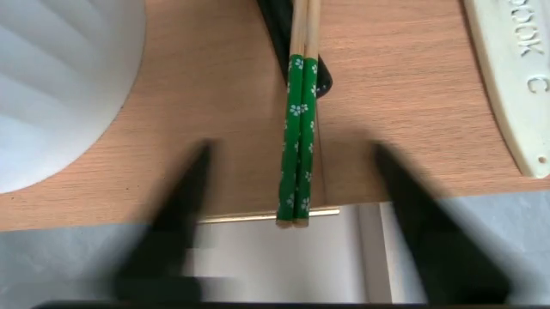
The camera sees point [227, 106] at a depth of 16.9 cm.
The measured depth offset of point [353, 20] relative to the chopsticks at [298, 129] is 4.2 cm.
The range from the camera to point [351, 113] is 16.8 cm.
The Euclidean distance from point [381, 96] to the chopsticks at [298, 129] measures 6.5 cm.
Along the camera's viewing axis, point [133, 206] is 15.9 cm out.
